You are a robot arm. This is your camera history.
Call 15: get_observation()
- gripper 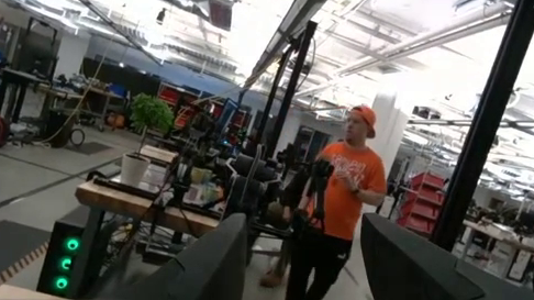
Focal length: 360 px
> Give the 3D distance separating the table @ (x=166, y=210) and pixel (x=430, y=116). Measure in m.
4.92 metres
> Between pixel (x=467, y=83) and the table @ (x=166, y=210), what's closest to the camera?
The table @ (x=166, y=210)
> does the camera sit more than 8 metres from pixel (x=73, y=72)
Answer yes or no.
No
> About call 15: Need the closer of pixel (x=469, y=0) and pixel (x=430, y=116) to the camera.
Pixel (x=469, y=0)
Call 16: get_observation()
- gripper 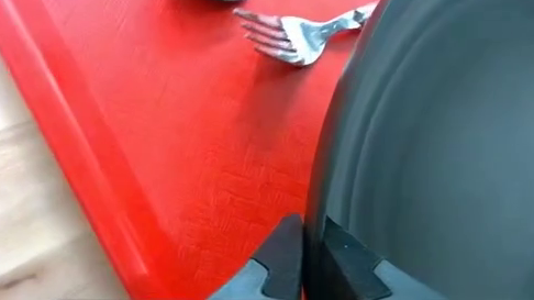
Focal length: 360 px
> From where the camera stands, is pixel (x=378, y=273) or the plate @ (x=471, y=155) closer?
Pixel (x=378, y=273)
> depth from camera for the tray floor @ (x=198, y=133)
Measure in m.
0.15 metres
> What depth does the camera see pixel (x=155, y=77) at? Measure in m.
0.15 metres
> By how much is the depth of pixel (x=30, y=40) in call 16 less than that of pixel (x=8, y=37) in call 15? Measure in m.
5.26 metres
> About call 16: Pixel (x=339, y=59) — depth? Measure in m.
0.20 metres
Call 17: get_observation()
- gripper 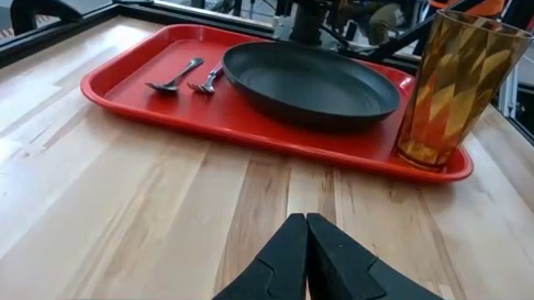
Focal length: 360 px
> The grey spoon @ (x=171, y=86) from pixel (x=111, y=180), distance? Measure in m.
0.19 metres
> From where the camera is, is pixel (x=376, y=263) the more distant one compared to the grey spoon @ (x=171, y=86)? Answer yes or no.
No
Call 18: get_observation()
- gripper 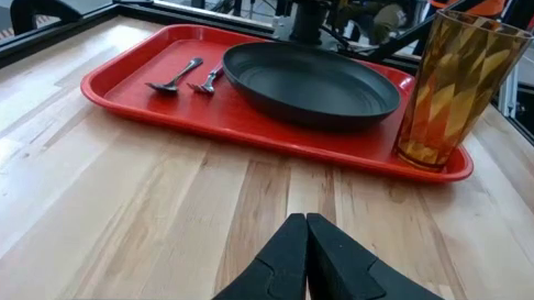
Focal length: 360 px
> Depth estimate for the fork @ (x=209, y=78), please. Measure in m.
0.50 metres
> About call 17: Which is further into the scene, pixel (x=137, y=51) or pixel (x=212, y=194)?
Pixel (x=137, y=51)
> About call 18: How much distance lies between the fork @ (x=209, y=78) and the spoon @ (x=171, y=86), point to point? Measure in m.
0.06 metres
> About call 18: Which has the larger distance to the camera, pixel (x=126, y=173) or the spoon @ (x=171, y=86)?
The spoon @ (x=171, y=86)
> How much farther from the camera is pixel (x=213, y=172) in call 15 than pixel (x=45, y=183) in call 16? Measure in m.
2.12 metres
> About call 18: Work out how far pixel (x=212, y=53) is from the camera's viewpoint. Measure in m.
0.61 metres
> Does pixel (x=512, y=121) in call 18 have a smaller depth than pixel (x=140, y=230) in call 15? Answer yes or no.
Yes
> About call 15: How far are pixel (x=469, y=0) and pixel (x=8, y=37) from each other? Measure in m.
6.02 metres
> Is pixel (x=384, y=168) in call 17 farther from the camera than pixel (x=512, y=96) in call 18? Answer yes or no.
No
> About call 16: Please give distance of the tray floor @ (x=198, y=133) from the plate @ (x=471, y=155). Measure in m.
0.11 metres
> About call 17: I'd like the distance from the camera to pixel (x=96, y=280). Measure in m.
0.23 metres
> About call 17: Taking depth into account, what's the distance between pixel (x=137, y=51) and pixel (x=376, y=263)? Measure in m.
0.51 metres
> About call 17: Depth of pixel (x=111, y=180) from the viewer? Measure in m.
0.31 metres
